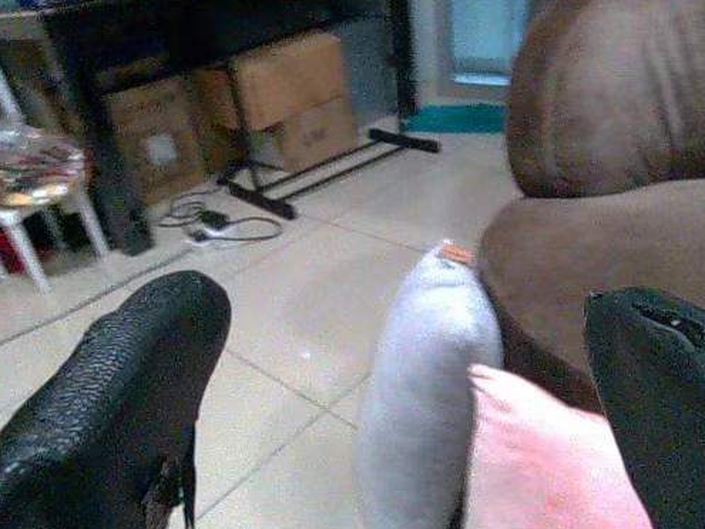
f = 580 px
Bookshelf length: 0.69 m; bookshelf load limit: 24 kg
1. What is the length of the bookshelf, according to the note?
0.69 m
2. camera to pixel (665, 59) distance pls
797 mm
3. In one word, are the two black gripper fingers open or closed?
Open
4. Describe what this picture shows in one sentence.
Two black gripper fingers reach towards a grey pillow and a pink one beside a brown sofa, with cardboard boxes under a table across a tiled floor.
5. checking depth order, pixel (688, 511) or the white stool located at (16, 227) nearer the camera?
pixel (688, 511)
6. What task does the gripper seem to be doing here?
Picking up cushions
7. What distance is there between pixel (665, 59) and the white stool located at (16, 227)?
1492 mm
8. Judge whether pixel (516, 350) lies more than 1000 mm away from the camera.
no
